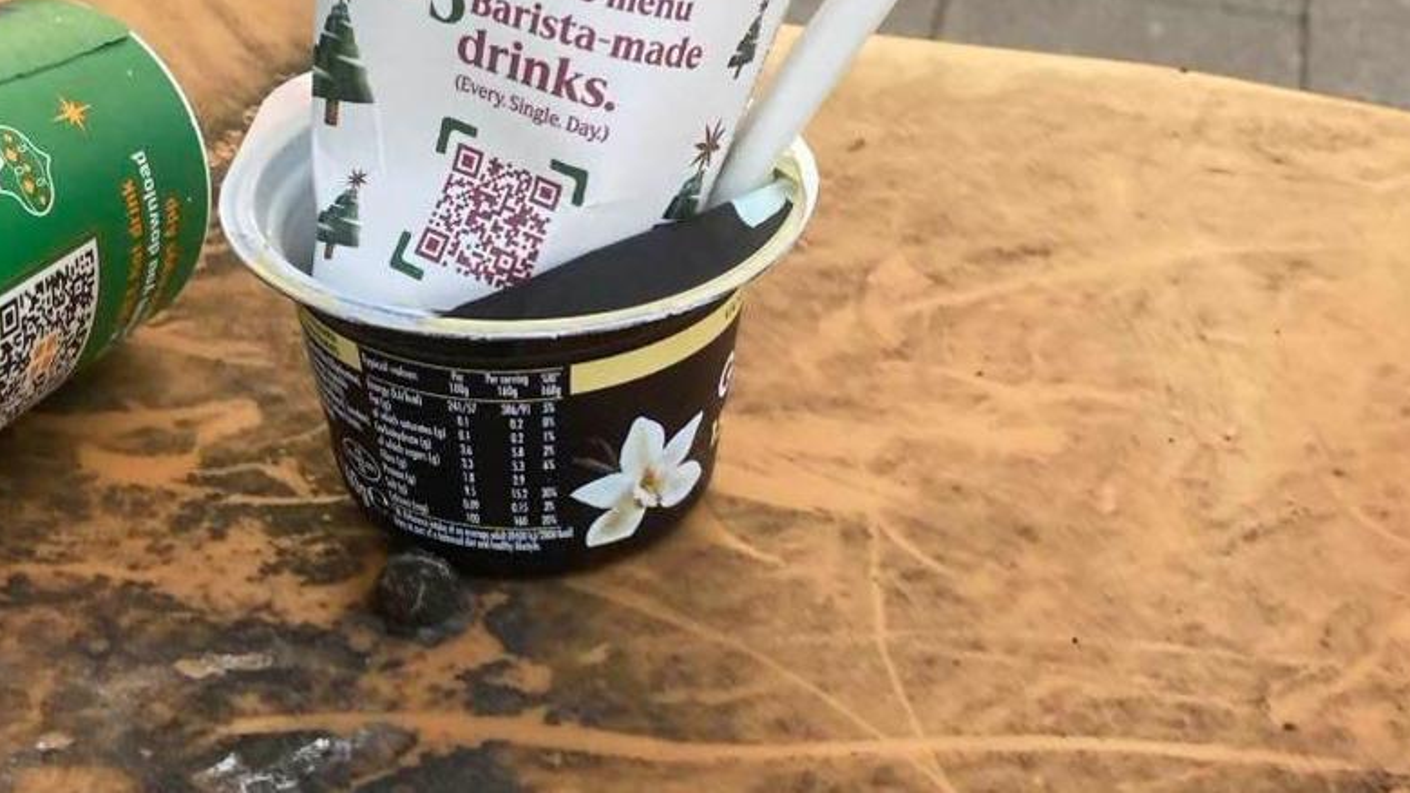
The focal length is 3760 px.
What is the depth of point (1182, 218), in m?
0.693
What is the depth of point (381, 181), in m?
0.583
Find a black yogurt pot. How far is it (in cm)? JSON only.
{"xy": [513, 382], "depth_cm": 57.6}
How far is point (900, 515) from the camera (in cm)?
61.6
